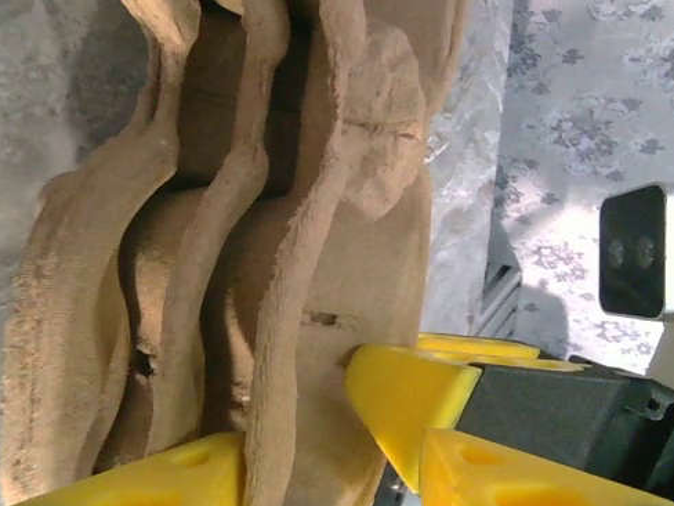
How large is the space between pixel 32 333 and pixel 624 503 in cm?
9.0

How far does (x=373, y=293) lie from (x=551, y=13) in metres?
0.335

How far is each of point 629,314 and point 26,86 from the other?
0.187 meters

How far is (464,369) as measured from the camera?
13.4cm

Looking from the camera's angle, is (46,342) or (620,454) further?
(620,454)

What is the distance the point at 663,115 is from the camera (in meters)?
0.379

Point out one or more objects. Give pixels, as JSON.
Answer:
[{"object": "top carrier", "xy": [293, 339]}]

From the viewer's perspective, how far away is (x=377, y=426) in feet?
0.472

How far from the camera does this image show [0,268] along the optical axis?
130mm

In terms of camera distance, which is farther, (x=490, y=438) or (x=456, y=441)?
(x=490, y=438)

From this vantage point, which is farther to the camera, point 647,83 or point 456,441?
point 647,83

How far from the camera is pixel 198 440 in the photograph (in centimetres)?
8.3

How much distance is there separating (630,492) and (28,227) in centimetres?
13.6

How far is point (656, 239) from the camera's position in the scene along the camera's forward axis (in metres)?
0.164

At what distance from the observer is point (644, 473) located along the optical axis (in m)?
0.138

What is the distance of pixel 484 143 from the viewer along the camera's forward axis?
34.4 centimetres

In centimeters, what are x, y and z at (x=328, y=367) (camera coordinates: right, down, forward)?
(-0.3, 3.2, 15.2)

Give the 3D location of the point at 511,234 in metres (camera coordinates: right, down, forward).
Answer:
(0.160, -0.017, 0.499)
